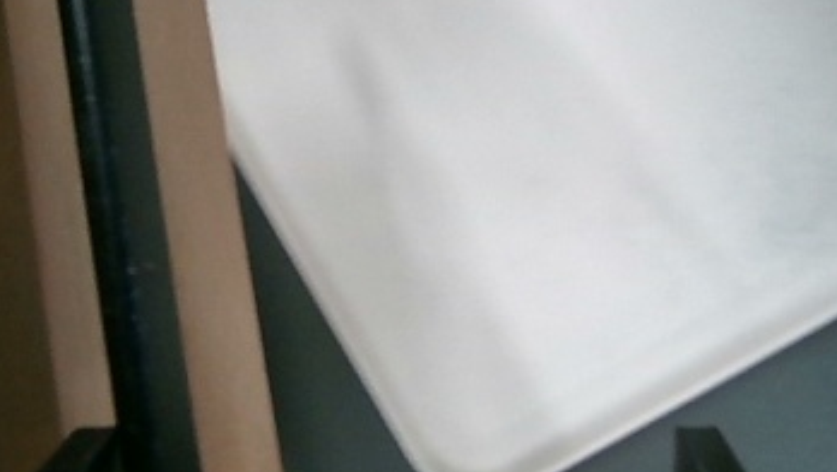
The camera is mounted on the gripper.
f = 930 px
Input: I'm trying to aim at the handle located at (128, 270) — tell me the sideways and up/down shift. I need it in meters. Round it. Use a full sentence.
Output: The gripper is lined up with the handle located at (128, 270) once it moves 0.04 metres to the left and 0.03 metres up.
